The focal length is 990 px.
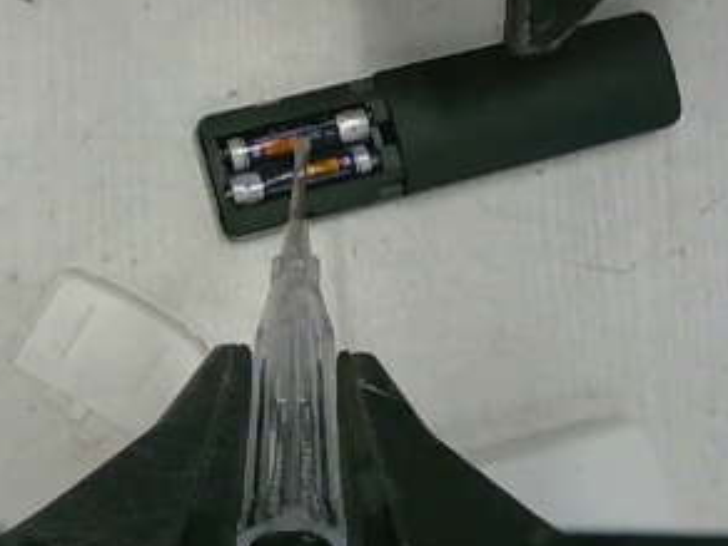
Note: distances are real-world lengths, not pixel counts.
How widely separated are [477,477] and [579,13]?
7.00 inches

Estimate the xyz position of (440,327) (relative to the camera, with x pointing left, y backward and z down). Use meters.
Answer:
(-0.023, -0.303, 0.017)

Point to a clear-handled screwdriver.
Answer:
(292, 285)

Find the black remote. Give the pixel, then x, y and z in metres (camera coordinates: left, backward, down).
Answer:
[519,110], at (-0.047, -0.299, -0.049)

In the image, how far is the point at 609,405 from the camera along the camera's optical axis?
1.031 ft

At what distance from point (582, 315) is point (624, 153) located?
55mm

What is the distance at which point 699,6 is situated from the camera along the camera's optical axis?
33.1 centimetres

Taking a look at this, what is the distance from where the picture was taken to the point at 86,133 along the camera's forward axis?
28.2cm

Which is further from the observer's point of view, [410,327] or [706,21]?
[706,21]

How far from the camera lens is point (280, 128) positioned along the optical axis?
0.28m

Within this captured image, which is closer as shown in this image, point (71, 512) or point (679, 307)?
point (71, 512)

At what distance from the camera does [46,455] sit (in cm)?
27.3

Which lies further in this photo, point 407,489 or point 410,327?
point 410,327

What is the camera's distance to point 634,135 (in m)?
0.31

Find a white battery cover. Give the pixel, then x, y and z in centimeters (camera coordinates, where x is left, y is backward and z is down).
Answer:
(105, 345), at (7.4, -27.7, 2.1)

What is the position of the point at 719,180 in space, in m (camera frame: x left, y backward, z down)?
(-0.117, -0.329, -0.030)

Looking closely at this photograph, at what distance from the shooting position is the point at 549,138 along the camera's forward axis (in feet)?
0.99

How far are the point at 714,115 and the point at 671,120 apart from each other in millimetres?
26

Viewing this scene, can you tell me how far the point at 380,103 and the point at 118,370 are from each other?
109 millimetres

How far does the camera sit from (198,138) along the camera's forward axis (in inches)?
11.35
